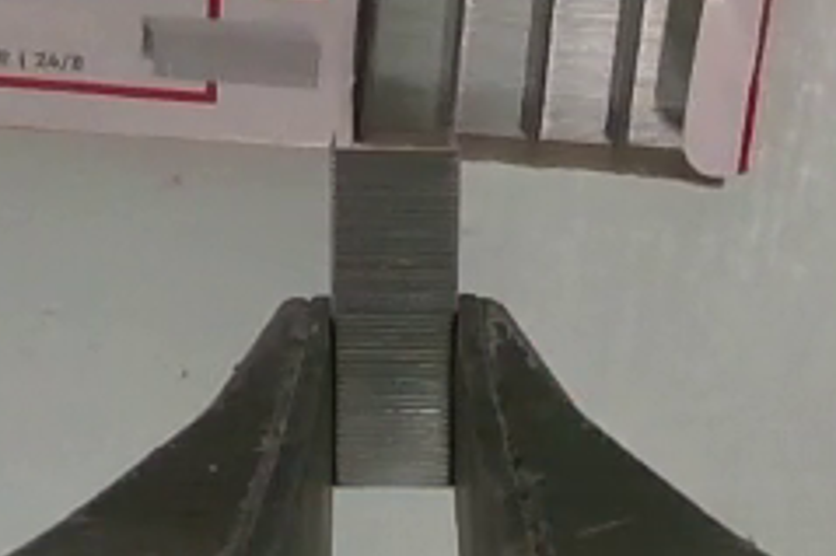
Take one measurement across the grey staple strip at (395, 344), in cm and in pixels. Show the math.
Real size: about 3.6 cm
Opposite edges: (395, 148), (395, 484)
Size in the image = 484 - 148 = 336 px
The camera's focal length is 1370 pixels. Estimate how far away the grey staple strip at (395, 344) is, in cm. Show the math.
Distance = focal length * real size / size in the image = 1370 * 3.6 / 336 = 14.7 cm
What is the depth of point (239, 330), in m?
0.219
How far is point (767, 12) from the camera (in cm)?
19.2
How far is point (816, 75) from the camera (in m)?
0.201
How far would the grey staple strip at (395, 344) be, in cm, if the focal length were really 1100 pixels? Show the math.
Distance = focal length * real size / size in the image = 1100 * 3.6 / 336 = 11.8 cm
